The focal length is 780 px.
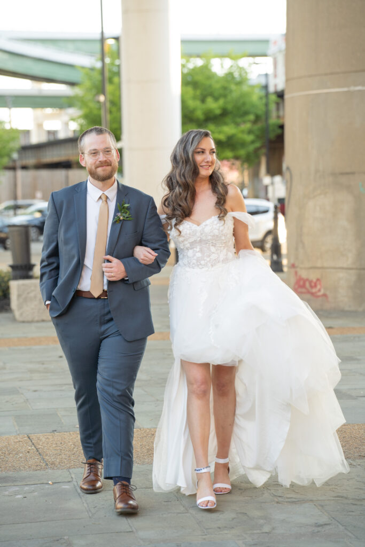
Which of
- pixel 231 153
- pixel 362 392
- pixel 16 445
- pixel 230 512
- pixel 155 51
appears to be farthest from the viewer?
pixel 231 153

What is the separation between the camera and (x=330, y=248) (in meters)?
11.7

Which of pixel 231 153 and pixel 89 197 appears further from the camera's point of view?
pixel 231 153

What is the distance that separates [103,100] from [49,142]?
45.1m

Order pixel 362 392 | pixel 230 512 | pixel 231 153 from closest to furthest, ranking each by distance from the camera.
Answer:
pixel 230 512 < pixel 362 392 < pixel 231 153

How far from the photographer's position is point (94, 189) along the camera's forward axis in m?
4.39

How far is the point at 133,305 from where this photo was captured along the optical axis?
432 centimetres

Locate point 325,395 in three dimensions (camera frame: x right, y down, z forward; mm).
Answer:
(808, 688, 4395)

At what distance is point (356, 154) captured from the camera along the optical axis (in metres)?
11.5

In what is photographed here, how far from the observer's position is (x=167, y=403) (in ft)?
14.8

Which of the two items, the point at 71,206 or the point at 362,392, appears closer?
the point at 71,206

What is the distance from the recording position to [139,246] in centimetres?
435

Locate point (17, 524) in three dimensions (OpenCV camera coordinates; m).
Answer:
(-0.85, 1.28, 3.97)

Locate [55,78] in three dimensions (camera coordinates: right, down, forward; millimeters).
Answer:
(-8144, -12507, 49719)

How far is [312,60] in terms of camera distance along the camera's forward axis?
11.8m

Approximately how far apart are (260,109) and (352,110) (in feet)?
128

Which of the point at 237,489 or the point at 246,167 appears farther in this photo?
the point at 246,167

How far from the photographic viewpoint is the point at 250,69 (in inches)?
1964

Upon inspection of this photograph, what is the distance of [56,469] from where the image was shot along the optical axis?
16.1 ft

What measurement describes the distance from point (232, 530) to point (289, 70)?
957 centimetres

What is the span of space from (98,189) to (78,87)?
46.2 meters

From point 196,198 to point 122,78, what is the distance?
18.7m

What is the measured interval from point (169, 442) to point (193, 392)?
34 cm
